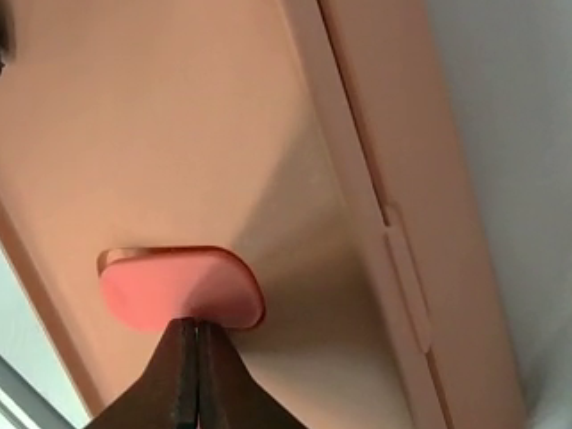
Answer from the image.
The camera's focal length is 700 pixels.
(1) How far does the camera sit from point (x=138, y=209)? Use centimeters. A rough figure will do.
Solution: Looks like 14 cm.
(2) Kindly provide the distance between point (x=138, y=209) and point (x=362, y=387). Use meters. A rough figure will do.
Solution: Straight line: 0.06 m.
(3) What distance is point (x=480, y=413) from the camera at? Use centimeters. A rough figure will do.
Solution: Looks like 14 cm.
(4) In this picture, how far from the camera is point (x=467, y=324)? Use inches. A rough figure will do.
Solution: About 5 in.
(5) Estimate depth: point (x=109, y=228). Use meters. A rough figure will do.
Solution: 0.15 m or so.
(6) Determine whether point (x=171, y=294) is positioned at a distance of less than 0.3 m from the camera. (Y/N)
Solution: Y
